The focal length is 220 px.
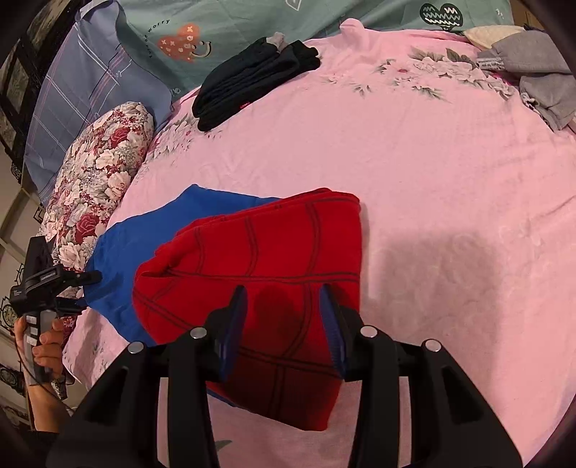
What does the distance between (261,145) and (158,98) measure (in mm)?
508

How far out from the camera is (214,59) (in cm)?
47.3

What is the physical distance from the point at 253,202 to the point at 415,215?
5.55 inches

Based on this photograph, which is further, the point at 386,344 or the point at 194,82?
the point at 194,82

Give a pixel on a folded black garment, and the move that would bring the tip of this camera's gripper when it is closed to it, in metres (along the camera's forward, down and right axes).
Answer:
[252,83], offset (0.215, -0.322, -0.062)

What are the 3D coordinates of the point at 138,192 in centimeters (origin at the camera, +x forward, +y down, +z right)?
(41.9, -9.5, -33.3)

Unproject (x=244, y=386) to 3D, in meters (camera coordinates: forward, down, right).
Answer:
(0.102, 0.085, -0.023)

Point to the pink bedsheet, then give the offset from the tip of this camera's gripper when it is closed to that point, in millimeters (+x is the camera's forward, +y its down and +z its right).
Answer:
(432, 187), offset (25, -76, 123)

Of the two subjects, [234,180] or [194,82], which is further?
[194,82]

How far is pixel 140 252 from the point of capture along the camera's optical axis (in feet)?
0.82

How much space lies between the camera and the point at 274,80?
1.114ft

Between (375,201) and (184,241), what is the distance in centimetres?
16.5

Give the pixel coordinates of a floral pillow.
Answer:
[97,173]

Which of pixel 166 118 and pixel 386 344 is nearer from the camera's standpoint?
pixel 386 344

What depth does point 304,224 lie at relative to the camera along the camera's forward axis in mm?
152

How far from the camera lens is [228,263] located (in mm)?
161

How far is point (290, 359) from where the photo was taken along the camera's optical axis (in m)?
0.11

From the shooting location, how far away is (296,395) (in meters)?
0.10

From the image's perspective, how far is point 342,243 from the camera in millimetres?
138

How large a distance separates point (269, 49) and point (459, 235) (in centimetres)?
42.9
